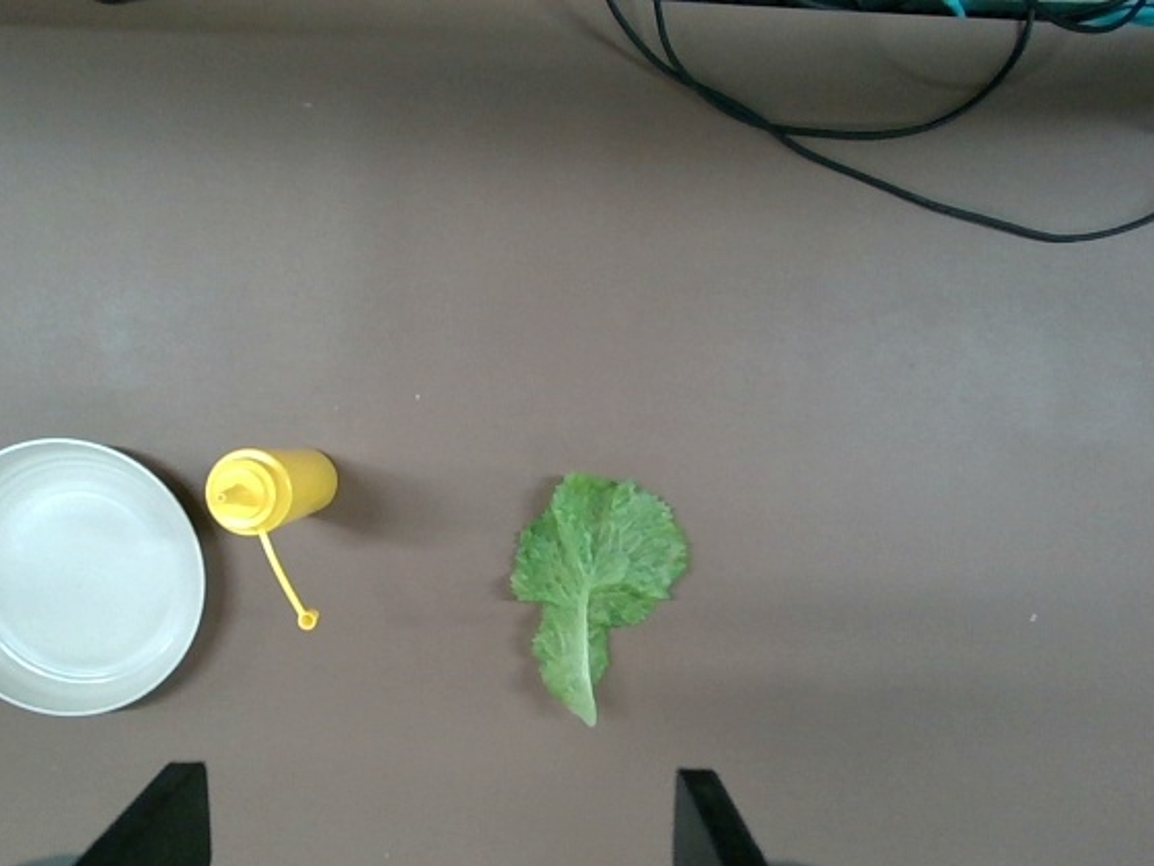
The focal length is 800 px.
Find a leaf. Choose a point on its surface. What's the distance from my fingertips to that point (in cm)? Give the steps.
Where the fingertips would meet: pixel (448, 786), depth ~ 16.4 cm
Leaf: pixel (603, 554), depth ~ 56.2 cm
Ahead = object depth - fingertip depth = 56.2 - 16.4 = 39.8 cm
Right of the fingertips ~ 8.3 cm
Down from the fingertips ~ -1.9 cm
Straight-line distance = sqrt(ahead**2 + right**2 + down**2) = sqrt(39.8**2 + 8.3**2 + (-1.9)**2) = 40.7 cm
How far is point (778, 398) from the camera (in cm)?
57.1
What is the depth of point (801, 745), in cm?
59.0
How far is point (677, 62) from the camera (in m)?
0.549
